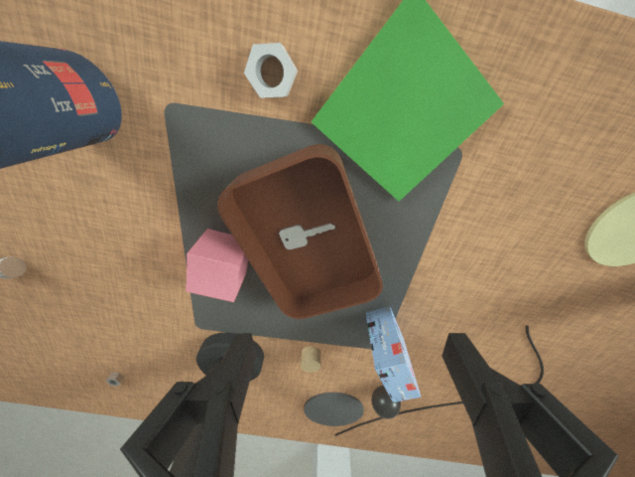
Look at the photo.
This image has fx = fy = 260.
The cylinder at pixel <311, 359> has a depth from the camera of 34.7 centimeters.
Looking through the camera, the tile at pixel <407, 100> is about 20.1 centimeters away.
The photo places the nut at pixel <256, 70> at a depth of 18.9 centimeters.
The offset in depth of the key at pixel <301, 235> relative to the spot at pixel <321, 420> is -19.2 centimeters.
